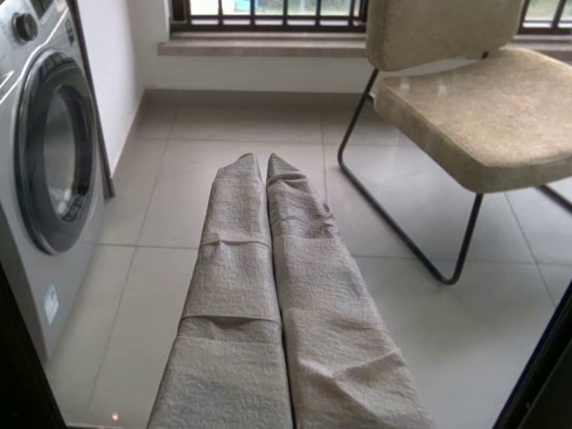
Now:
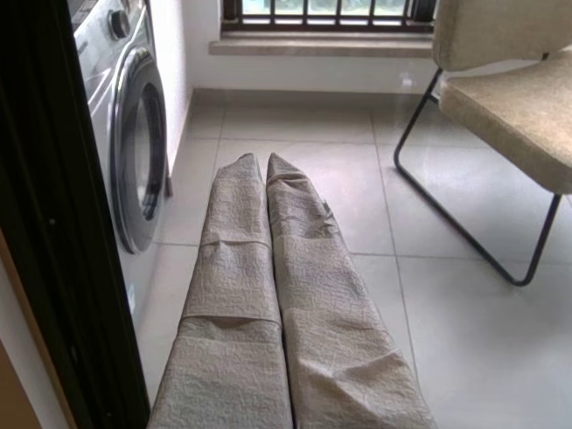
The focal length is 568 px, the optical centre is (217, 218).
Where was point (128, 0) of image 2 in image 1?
[43, 2]
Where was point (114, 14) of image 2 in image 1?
[19, 17]
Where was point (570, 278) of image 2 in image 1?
[501, 276]
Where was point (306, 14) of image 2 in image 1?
[254, 14]
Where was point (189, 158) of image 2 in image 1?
[134, 159]
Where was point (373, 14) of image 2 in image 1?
[319, 14]
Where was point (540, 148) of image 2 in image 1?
[460, 147]
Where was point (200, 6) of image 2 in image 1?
[146, 7]
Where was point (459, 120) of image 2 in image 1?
[391, 120]
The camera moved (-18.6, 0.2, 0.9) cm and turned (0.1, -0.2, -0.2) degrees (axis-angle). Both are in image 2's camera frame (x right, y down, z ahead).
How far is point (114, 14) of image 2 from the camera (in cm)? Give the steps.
In image 1: (19, 17)
Lens distortion: small
Corrected for the turn = (19, 17) rotated by (-0.1, 0.2, 0.2) degrees = (22, 18)
Disparity in x = 22 - 114 = -92 px
Pixels from centre = 22 - 217 = -195 px
Depth = (focal length * move right - pixels from centre * move ahead) / disparity = (568 * (-18.6) - (-195) * 0.9) / (-92) = (-10564.8 - (-175.5)) / (-92) = -10389.3 / (-92) = 112.9 cm
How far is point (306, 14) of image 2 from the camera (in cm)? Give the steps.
In image 1: (254, 14)
Lens distortion: small
Corrected for the turn = (254, 14) rotated by (-0.1, 0.2, 0.2) degrees = (257, 15)
Disparity in x = 257 - 306 = -49 px
Pixels from centre = 257 - 217 = 40 px
Depth = (focal length * move right - pixels from centre * move ahead) / disparity = (568 * (-18.6) - 40 * 0.9) / (-49) = (-10564.8 - 36) / (-49) = -10600.8 / (-49) = 216.3 cm
